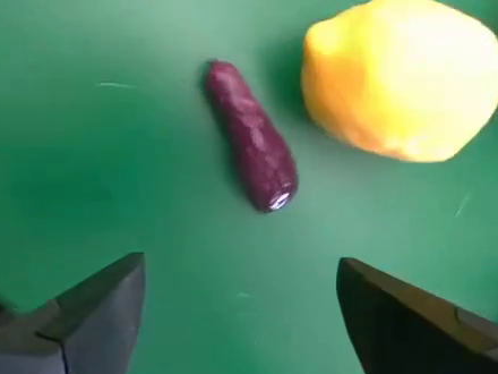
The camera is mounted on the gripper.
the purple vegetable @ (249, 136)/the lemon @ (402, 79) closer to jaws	the purple vegetable
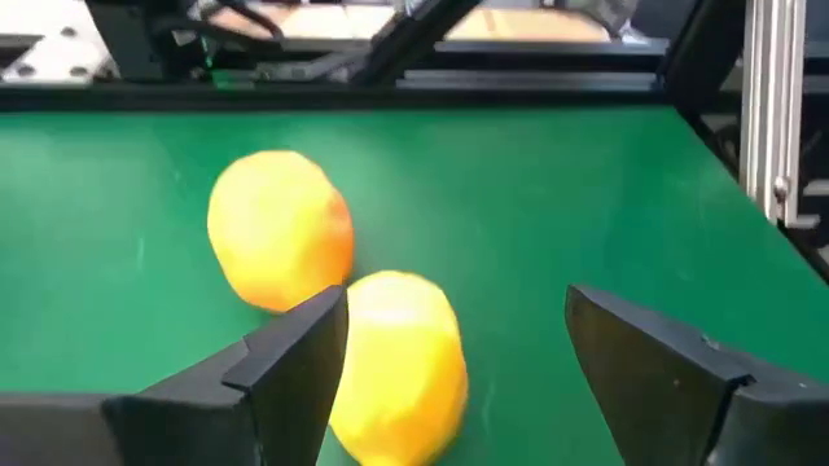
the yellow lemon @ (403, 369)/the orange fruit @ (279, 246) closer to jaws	the yellow lemon
